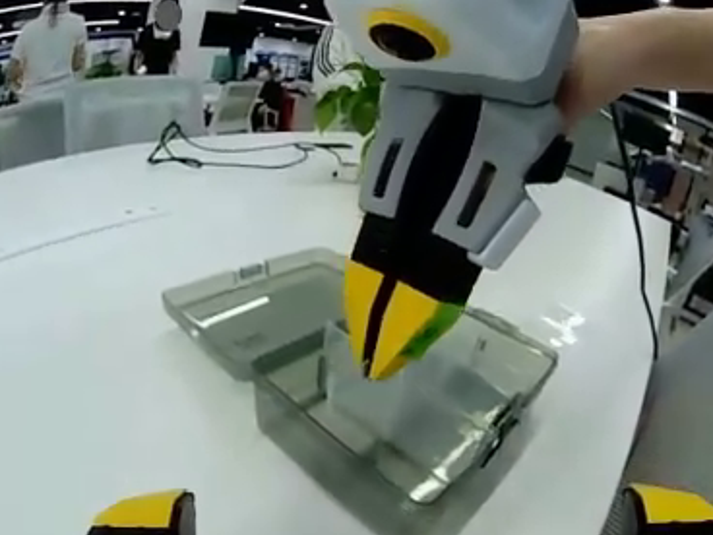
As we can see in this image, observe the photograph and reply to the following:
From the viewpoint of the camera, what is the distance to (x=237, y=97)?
2.784m

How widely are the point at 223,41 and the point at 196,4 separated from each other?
5.499ft

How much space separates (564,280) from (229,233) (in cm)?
42.8

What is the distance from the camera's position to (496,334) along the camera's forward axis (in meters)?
0.268

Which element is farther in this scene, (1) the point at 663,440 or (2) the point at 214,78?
(2) the point at 214,78

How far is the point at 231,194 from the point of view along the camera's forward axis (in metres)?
0.602

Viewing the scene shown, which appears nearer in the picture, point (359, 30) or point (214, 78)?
point (359, 30)

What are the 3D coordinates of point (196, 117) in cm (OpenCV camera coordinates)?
(-49.9, -47.0, 114.0)

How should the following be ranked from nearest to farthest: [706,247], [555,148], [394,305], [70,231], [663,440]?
[555,148] → [394,305] → [663,440] → [70,231] → [706,247]

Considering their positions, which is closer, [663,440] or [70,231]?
[663,440]

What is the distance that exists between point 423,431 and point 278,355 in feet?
0.318

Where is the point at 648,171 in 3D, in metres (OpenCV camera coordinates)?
(3.443, -1.284, 3.934)

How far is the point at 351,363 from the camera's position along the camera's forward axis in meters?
0.231

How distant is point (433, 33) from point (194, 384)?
0.757 feet

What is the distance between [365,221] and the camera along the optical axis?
0.176m

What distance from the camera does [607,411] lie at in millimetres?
260

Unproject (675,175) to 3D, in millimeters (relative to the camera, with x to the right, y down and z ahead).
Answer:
(3730, -1249, 3720)

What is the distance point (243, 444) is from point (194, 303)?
0.114 metres

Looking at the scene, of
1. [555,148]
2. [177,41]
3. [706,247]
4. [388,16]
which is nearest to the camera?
[388,16]

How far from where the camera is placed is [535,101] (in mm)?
127

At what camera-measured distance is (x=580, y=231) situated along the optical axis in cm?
76.4

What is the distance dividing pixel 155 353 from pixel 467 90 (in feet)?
0.820

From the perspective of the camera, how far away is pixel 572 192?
4.106 feet
